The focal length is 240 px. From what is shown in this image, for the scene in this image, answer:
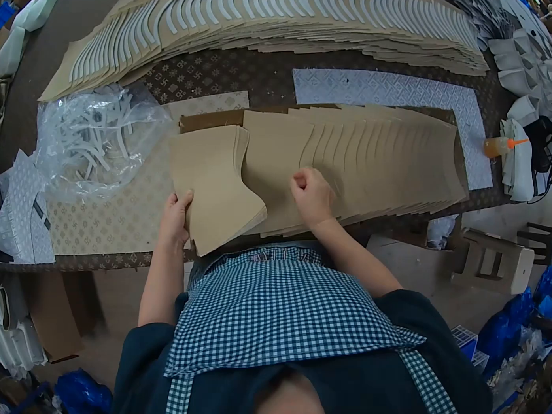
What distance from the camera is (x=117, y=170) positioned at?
533mm

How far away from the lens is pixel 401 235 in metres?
1.25

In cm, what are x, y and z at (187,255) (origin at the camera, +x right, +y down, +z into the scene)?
(-21.4, 11.8, 55.5)

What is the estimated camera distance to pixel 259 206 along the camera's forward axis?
1.459ft

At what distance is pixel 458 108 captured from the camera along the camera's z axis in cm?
58.5

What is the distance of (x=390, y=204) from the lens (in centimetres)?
55.7

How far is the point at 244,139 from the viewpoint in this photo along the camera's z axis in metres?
0.53

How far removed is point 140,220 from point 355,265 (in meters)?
0.50

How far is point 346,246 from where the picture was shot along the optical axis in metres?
0.42

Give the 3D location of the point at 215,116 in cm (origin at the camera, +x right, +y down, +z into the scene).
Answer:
(-14.6, -21.6, 53.8)

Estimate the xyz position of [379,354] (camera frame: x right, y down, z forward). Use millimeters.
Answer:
(93, 134, 175)

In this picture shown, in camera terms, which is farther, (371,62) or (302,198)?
(371,62)

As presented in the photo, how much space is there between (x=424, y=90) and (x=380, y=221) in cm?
43.2

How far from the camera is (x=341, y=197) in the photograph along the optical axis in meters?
0.55

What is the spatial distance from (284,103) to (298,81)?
72mm

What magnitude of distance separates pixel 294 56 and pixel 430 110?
17.06 inches

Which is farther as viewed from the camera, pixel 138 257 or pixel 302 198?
pixel 138 257

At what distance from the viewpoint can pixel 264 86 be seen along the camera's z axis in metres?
0.55

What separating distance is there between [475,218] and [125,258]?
6.790 feet

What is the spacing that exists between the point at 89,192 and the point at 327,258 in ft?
2.06
